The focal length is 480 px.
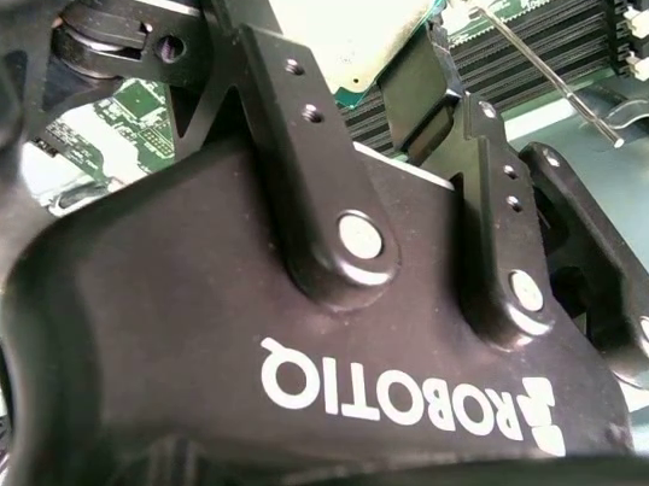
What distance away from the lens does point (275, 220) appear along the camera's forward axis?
0.07 m

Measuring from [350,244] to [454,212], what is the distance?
1.38 inches

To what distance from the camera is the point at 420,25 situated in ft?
0.44

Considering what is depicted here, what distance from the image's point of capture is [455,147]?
11.5cm

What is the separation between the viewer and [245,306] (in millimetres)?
65

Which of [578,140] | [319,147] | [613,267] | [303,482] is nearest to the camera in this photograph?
[303,482]

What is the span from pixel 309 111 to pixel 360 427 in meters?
0.05

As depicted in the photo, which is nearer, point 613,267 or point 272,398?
point 272,398

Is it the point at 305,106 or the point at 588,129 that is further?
the point at 588,129

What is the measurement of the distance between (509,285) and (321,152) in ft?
0.12

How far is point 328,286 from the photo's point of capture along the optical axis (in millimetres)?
66

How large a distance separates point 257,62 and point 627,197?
150 millimetres

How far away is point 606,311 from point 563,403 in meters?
0.03

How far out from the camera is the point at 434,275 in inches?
3.24

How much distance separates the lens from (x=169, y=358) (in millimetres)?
58

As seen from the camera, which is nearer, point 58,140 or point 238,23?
point 238,23

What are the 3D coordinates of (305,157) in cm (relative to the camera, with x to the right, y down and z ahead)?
(-0.3, -1.3, 7.5)

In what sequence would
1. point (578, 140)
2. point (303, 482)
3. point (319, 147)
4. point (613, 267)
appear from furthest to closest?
point (578, 140)
point (613, 267)
point (319, 147)
point (303, 482)

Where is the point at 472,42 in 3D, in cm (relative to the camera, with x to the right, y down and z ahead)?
(5.6, -7.6, 17.8)

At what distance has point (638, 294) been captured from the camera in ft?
0.33

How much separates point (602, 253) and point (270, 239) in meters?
0.08

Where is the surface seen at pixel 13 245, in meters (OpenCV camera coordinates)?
(-0.044, 0.000, 0.069)

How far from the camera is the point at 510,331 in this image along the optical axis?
77 millimetres
